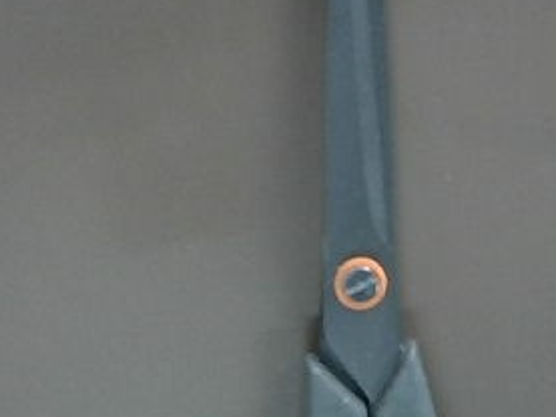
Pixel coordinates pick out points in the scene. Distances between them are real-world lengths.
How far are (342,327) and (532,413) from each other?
49 millimetres

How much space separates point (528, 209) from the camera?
193 mm

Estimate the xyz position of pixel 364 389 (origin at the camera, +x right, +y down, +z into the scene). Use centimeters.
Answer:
(1.8, 3.7, 19.2)

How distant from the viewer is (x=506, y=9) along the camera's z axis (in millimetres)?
186

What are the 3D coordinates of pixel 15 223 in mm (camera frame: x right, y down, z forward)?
(-53, 3, 190)

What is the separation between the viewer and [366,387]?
19.1 centimetres

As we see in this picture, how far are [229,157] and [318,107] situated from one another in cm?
2.1

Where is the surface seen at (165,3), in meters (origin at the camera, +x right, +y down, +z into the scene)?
(-0.022, -0.040, 0.183)

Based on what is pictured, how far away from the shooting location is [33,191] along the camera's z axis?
0.621 ft

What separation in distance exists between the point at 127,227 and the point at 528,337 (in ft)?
0.287

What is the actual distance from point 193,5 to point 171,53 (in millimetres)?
10

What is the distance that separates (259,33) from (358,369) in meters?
0.071

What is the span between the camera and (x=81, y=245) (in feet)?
0.629

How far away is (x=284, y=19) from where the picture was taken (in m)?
0.185

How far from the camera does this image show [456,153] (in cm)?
19.1

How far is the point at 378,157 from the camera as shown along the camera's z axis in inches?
7.33

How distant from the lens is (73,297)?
0.194 m
